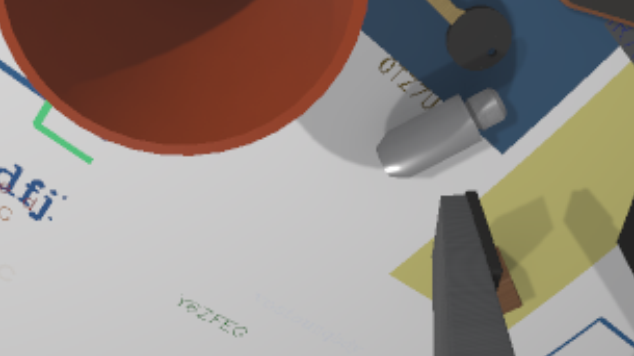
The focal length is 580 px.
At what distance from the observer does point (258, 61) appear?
153mm

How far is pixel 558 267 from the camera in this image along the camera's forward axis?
0.298 metres

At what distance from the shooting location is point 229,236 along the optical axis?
27.1cm

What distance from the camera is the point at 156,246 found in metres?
0.272

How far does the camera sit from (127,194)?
25.4cm

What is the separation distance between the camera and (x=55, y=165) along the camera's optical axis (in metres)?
0.243

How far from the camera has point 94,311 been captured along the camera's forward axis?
11.71 inches

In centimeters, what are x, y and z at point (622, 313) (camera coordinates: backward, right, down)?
(-32.9, 19.3, 8.8)

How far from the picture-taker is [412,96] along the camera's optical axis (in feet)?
0.767

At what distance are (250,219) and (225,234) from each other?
1.5 cm

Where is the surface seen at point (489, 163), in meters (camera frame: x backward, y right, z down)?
(-0.255, 0.078, -0.006)
